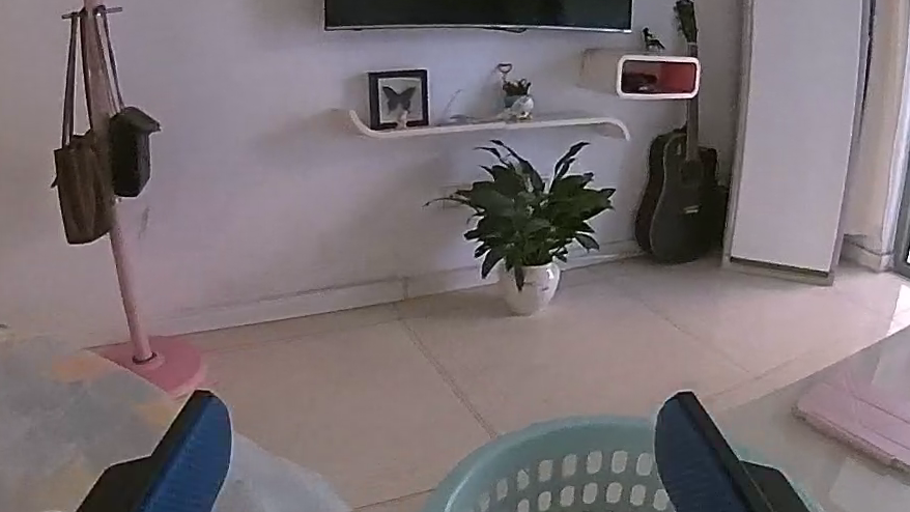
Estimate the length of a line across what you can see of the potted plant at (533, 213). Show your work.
Real size ≈ 41.0 cm
Endpoints: (474, 250), (592, 178)
Size in pixels = √((592 − 474)² + (250 − 178)²) = 138 px
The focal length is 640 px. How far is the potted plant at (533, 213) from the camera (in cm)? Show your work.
Distance = focal length × real size ÷ size in pixels = 640 × 41.0 ÷ 138 = 190.1 cm
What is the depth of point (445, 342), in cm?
181.6
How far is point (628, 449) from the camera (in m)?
0.452
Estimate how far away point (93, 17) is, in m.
1.283
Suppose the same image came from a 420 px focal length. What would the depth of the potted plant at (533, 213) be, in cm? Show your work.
Distance = focal length × real size ÷ size in pixels = 420 × 41.0 ÷ 138 = 124.8 cm
